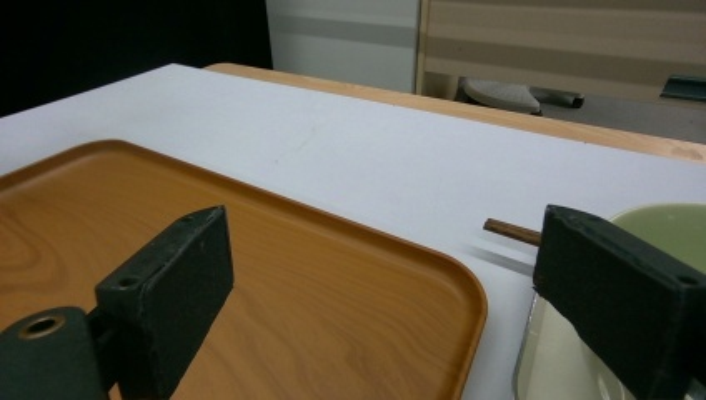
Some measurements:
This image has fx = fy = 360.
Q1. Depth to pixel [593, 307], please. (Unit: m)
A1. ~0.077 m

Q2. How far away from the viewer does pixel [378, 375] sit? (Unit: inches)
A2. ~6.5 in

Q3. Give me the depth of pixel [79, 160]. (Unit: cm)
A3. ~33.4 cm

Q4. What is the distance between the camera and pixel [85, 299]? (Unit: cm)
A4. ~20.4 cm

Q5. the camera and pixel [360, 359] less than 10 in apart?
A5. yes

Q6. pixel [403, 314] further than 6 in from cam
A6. yes

